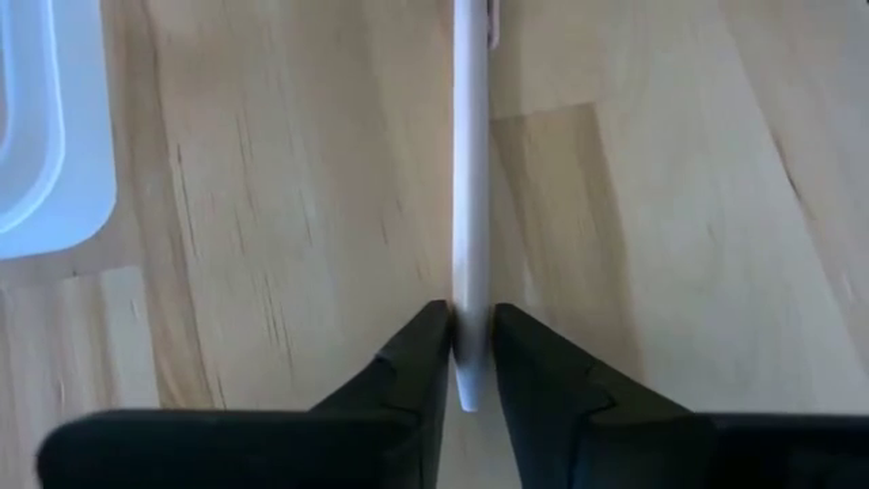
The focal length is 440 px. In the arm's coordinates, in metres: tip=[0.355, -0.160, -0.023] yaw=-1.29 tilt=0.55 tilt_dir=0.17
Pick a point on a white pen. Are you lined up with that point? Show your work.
White pen: at (471, 204)
Going straight down, the gripper lands at: (478, 325)
Offset right in the image ≈ -0.004 m
Offset up in the image ≈ 0.027 m
Image right, in the arm's axes = (cos(yaw), sin(yaw)) = (cos(-1.29), sin(-1.29)) = (0.277, -0.961)
Image up, in the arm's axes = (-sin(yaw), cos(yaw)) = (0.961, 0.277)
Move = offset right · image right + offset up · image up = -0.004 · (0.277, -0.961) + 0.027 · (0.961, 0.277) = (0.025, 0.011) m
New position = tip + move = (0.355, -0.160) + (0.025, 0.011) = (0.380, -0.149) m
Length of the move = √(0.025² + 0.011²) = 0.027 m
Lined up (within 0.02 m)? 0.027 ≥ 0.02, so no
